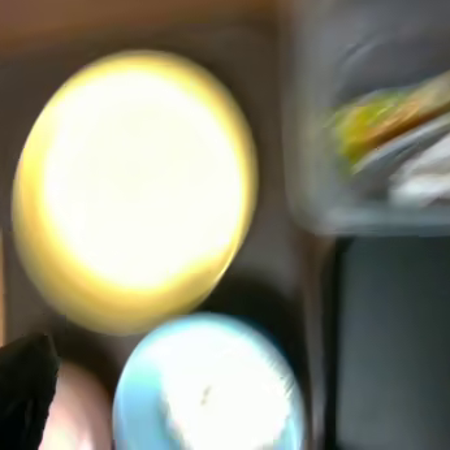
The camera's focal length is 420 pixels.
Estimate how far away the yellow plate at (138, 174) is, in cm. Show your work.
Real size ~ 21.8 cm
Edges: (70, 317), (196, 65)
Size in the image = sqrt((196 - 70)**2 + (317 - 65)**2) = 282 px
Depth = focal length * real size / size in the image = 420 * 21.8 / 282 = 32.5 cm
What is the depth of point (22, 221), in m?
0.33
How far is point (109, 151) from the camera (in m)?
0.32
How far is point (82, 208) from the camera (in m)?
0.33
